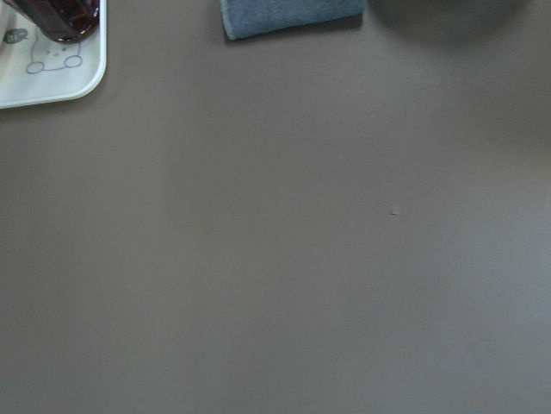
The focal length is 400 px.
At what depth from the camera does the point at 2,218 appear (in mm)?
370

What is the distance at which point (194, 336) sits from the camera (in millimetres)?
330

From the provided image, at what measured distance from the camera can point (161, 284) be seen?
1.113 feet

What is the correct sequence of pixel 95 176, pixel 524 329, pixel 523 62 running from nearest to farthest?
pixel 524 329 → pixel 523 62 → pixel 95 176

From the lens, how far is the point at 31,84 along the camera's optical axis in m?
0.38

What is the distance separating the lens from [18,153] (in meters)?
0.38

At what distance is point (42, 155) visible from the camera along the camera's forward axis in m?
0.37

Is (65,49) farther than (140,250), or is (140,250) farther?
(65,49)

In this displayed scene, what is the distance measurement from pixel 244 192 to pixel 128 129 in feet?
0.41

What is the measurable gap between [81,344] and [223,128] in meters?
0.22

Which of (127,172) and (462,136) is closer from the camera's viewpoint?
(462,136)

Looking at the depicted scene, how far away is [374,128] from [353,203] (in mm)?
65

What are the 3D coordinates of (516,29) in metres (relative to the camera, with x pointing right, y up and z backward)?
(0.195, 0.142, -0.321)

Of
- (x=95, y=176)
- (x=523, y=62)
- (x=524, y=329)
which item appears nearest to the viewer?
(x=524, y=329)

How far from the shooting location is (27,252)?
36.2 centimetres

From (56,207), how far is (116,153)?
7.4 cm

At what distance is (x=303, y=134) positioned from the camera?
13.27 inches

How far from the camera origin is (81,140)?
0.37m

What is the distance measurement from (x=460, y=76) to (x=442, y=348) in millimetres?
215

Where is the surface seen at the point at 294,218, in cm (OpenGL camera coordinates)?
(1.5, -1.1, -32.9)

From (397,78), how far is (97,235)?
0.29 meters

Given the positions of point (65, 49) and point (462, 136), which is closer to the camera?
point (462, 136)

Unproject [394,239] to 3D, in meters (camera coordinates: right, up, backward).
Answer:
(0.093, -0.027, -0.315)
